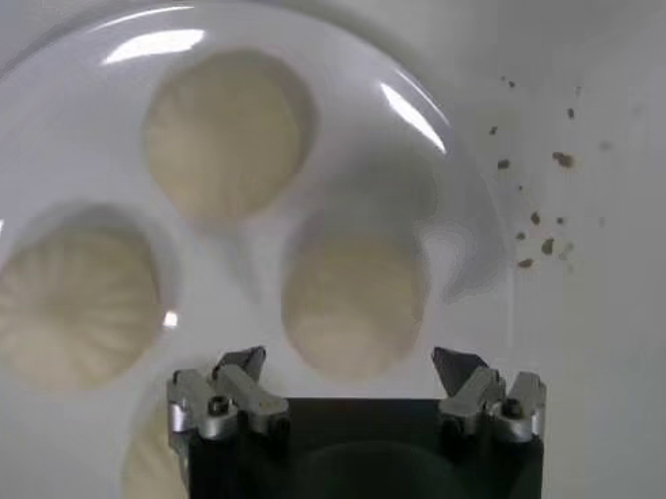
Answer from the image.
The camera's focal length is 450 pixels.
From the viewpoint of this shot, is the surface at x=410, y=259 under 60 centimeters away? yes
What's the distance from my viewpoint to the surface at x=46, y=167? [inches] 9.1 inches
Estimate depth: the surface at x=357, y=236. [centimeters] 26.5 centimeters
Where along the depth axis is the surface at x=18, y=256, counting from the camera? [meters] 0.209 meters
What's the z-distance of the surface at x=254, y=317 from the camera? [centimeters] 26.1 centimeters
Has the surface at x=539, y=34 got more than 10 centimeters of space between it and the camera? yes
